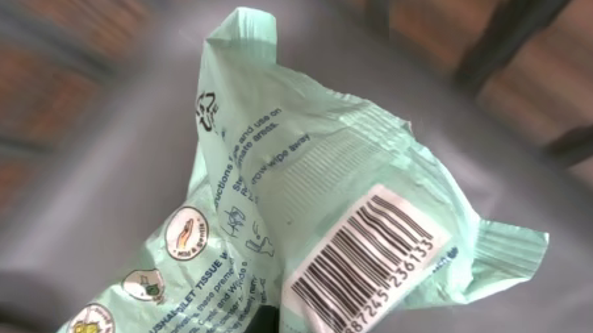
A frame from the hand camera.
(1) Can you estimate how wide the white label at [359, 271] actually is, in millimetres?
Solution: The width of the white label at [359, 271] is 16 mm.
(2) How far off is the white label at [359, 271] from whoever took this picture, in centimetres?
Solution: The estimated depth of the white label at [359, 271] from the camera is 7.2 cm.
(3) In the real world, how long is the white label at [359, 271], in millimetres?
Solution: The object referred to as the white label at [359, 271] is roughly 27 mm long.
